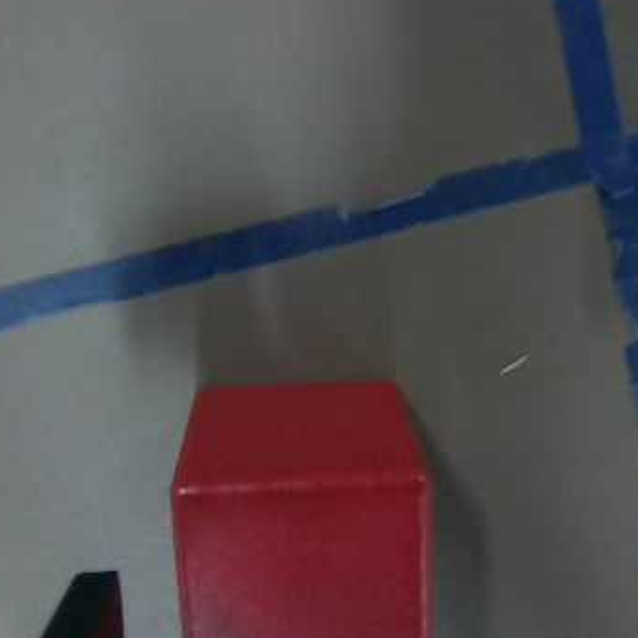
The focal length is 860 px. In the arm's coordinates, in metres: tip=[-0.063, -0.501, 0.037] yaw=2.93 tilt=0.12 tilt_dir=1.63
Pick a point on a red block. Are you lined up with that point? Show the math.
Red block: at (300, 491)
Going straight down, the gripper lands at: (376, 573)
Error right in the picture ≈ -0.014 m
Error up in the picture ≈ 0.016 m
Picture right, in the arm's axes = (cos(yaw), sin(yaw)) = (cos(2.93), sin(2.93)) = (-0.978, 0.210)
Picture up, in the arm's axes = (-sin(yaw), cos(yaw)) = (-0.210, -0.978)
Move = error right · picture right + error up · picture up = -0.014 · (-0.978, 0.210) + 0.016 · (-0.210, -0.978) = (0.010, -0.019) m
New position = tip + move = (-0.063, -0.501) + (0.010, -0.019) = (-0.053, -0.520) m
Length of the move = √(0.010² + (-0.019)²) = 0.021 m
Lined up (within 0.02 m)? 0.021 ≥ 0.02, so no
